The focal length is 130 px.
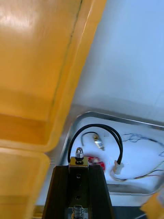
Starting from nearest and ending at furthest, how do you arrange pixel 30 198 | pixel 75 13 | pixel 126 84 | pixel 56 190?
pixel 56 190 < pixel 75 13 < pixel 126 84 < pixel 30 198

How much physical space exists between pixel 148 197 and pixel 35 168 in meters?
0.448

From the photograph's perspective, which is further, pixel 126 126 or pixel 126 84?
pixel 126 126

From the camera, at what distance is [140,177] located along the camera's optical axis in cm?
41.8

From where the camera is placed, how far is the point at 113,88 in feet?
0.903

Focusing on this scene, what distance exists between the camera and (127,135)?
33.2 centimetres

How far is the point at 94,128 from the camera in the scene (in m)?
0.308

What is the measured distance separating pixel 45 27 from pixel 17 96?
130 mm

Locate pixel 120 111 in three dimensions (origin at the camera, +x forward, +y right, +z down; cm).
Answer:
(30.2, 9.4, 1.1)

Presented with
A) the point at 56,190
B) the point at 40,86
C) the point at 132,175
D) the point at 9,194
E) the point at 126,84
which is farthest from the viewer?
the point at 132,175

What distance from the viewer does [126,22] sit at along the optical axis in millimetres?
224

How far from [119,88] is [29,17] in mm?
201

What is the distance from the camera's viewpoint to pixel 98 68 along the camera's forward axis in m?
0.252

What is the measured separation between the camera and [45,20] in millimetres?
203

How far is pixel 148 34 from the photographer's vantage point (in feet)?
0.780

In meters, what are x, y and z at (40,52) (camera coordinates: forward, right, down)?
(0.222, -0.064, -0.090)

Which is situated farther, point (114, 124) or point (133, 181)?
point (133, 181)

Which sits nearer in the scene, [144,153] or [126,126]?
[126,126]

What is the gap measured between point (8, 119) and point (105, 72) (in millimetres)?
206

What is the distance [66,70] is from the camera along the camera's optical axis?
0.205 m

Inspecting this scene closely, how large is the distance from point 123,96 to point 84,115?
0.316 feet

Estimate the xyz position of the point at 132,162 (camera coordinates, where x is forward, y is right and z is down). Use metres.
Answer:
(0.380, 0.152, 0.160)

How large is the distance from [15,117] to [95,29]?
213 mm
